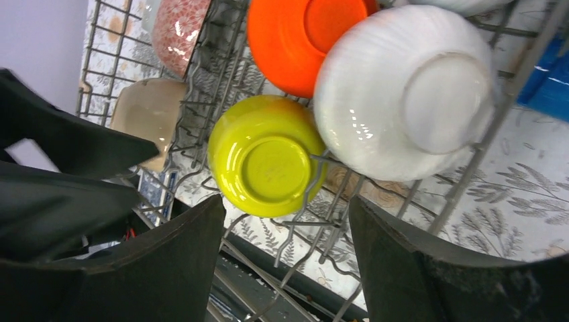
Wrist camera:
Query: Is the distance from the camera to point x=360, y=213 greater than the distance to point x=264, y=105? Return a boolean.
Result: False
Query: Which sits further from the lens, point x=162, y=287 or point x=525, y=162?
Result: Point x=525, y=162
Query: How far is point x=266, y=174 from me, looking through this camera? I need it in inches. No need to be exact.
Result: Around 9 inches
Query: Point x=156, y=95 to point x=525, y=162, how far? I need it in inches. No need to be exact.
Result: Around 13 inches
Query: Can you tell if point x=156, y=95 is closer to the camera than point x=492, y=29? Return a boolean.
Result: False
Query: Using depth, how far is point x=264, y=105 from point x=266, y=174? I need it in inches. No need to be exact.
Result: Around 2 inches
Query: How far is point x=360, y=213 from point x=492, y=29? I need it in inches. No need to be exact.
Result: Around 8 inches
